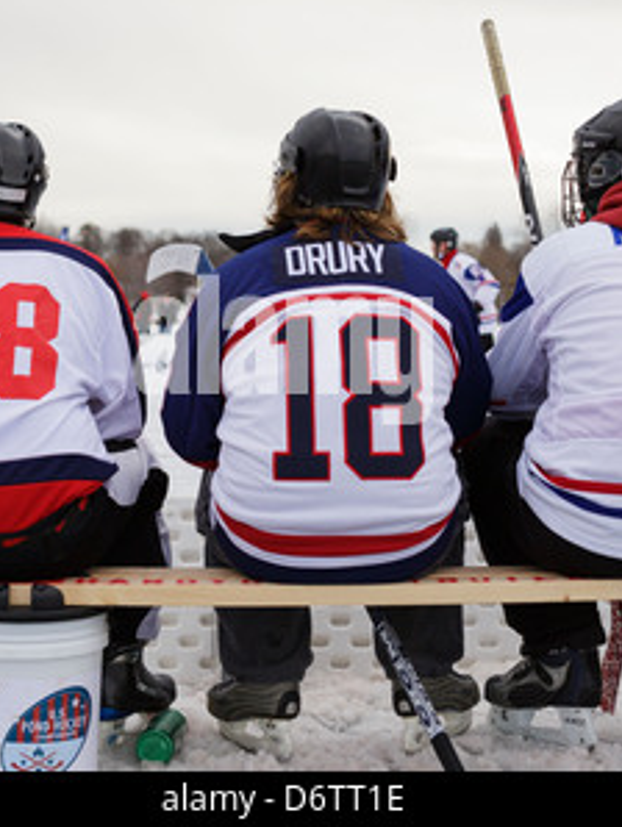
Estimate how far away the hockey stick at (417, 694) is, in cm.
251.8
